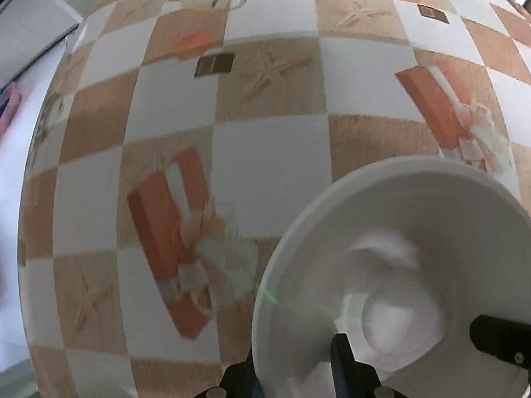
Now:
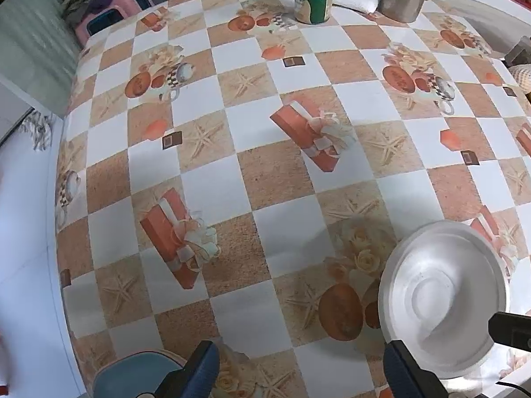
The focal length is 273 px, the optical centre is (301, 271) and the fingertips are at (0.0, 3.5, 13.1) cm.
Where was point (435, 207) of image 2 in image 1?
out of view
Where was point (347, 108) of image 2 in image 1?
[504, 111]
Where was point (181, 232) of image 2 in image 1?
[191, 235]
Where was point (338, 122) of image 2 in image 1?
[493, 126]
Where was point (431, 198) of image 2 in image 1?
out of view
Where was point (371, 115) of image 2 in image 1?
[530, 136]
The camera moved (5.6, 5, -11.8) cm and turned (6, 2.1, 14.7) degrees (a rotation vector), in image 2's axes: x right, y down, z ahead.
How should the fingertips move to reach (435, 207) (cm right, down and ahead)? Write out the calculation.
Match in image 1: out of view, so can't triangulate
Depth by eye ≈ 25.7 cm
Right of the camera ≈ 14.1 cm
Down from the camera ≈ -6.8 cm
From the fingertips = (right, down, depth) - fingertips = (14.1, -6.8, 25.7) - (0.0, 3.5, 13.1) = (14.1, -10.3, 12.6) cm
Between the fingers? no
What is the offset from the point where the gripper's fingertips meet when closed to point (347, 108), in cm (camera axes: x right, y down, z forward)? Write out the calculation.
Match in image 1: (504, 111)
Lens distortion: too large to triangulate
Depth by eye ≈ 25.9 cm
Right of the camera ≈ 5.0 cm
Down from the camera ≈ -18.1 cm
From the fingertips = (right, down, depth) - fingertips = (5.0, -18.1, 25.9) - (0.0, 3.5, 13.1) = (5.0, -21.6, 12.8) cm
Between the fingers? no
